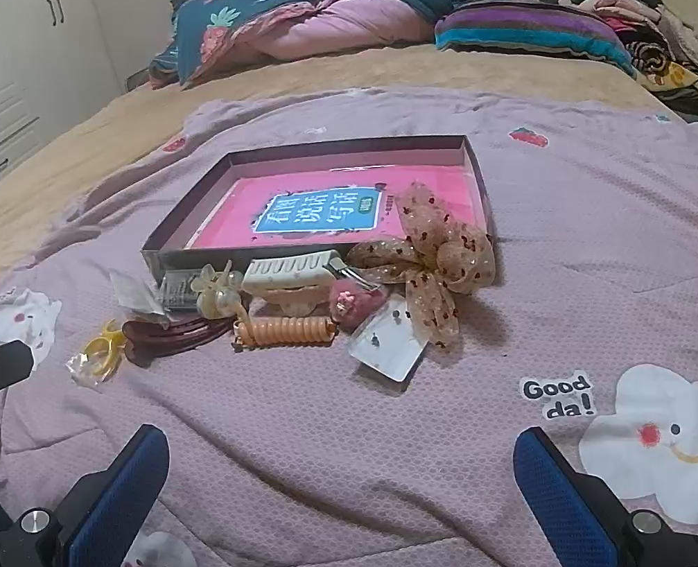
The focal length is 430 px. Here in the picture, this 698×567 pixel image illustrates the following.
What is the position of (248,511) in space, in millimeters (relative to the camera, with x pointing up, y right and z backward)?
(-129, -57, -213)

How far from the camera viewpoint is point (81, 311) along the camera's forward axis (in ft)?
1.200

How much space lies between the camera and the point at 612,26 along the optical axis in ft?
3.851

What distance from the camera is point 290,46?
1268 millimetres

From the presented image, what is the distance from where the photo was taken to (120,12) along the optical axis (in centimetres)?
215.0

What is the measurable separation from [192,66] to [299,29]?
402mm

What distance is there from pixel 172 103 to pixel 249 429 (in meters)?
1.235

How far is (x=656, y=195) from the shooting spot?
0.381 meters

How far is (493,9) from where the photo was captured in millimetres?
1070

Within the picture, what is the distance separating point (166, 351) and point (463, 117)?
0.538 metres

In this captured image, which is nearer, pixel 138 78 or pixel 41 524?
pixel 41 524

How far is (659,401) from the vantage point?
20.9cm

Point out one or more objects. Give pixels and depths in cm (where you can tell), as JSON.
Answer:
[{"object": "clear bag", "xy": [100, 352]}, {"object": "orange spiral tie", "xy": [287, 331]}, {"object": "shallow box", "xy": [468, 164]}, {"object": "dotted tulle bow", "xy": [432, 257], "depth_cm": 28.6}, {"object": "earring card", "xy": [391, 344], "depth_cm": 27.5}]

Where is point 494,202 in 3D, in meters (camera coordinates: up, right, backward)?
(0.083, 0.147, -0.409)

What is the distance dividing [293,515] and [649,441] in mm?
214

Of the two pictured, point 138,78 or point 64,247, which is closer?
point 64,247

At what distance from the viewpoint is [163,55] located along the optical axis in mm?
1473

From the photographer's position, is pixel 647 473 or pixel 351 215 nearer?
pixel 647 473
